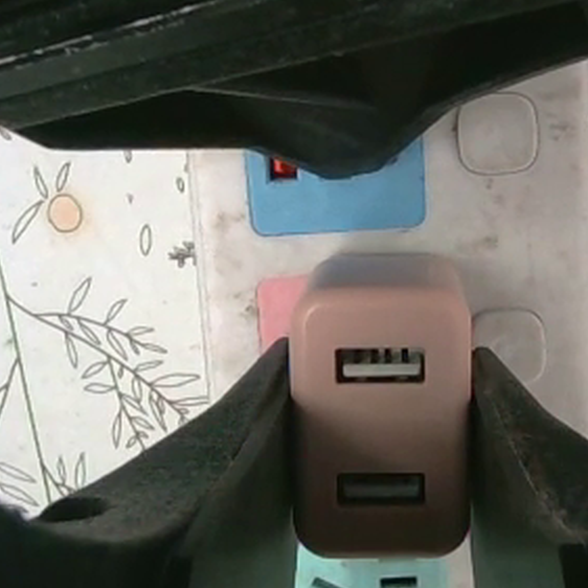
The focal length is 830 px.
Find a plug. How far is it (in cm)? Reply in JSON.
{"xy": [381, 469], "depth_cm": 11.6}
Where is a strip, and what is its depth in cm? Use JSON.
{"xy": [536, 243], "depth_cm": 15.9}
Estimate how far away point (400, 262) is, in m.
0.142
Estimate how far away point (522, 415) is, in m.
0.105
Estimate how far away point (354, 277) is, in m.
0.126
